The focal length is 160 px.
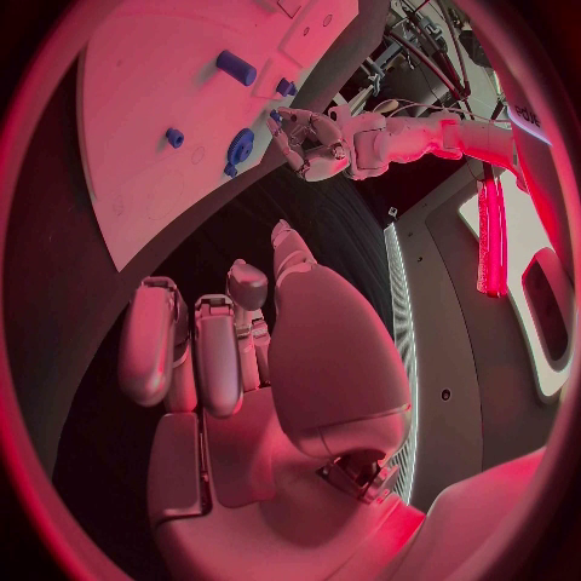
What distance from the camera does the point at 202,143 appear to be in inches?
6.85

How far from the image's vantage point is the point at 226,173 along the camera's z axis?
272 mm

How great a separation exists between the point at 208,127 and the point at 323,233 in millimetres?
1331

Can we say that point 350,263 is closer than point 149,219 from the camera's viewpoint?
No

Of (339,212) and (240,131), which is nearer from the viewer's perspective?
(240,131)

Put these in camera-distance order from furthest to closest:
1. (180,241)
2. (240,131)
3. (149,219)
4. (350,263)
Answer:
1. (350,263)
2. (180,241)
3. (240,131)
4. (149,219)

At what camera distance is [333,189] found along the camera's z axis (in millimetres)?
1825

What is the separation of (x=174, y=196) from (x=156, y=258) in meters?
0.116

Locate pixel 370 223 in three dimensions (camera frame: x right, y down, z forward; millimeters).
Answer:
(1414, -890, 2413)

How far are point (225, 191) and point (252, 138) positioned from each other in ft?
0.480

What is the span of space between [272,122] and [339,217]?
163.4 cm

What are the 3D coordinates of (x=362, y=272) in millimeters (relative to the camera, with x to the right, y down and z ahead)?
(849, -152, 1690)

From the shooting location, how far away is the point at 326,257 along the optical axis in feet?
4.317

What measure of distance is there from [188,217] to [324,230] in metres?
1.305

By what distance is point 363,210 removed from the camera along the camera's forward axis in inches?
93.90

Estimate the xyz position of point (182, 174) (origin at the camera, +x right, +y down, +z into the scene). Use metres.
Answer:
(-0.148, -0.132, 0.183)

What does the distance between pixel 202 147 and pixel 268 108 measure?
15.0cm

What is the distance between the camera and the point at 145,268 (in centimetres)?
23.4

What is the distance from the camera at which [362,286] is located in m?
1.593

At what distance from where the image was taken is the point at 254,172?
0.456m

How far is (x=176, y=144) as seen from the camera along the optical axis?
11.0 centimetres

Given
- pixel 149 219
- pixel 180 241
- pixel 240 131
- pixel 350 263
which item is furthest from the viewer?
pixel 350 263

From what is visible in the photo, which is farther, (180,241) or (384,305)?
(384,305)
